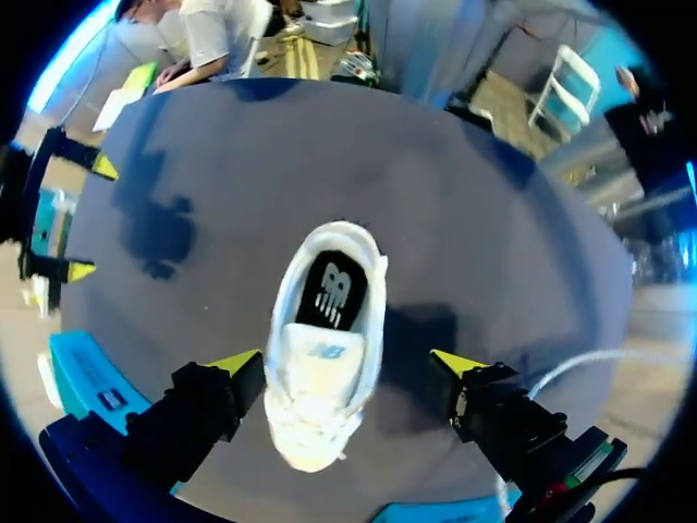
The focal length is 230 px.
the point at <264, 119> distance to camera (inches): 11.4
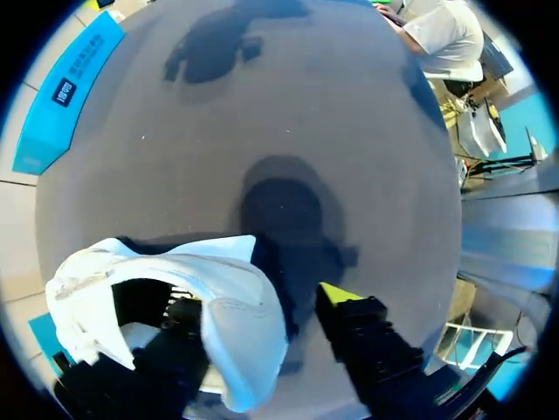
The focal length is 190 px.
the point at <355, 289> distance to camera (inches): 6.1
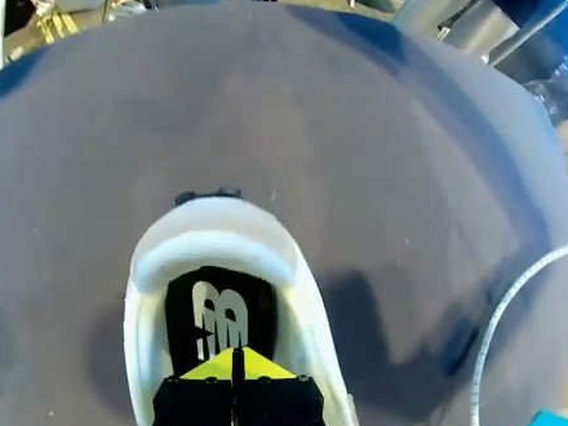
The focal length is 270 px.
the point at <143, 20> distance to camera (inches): 8.4
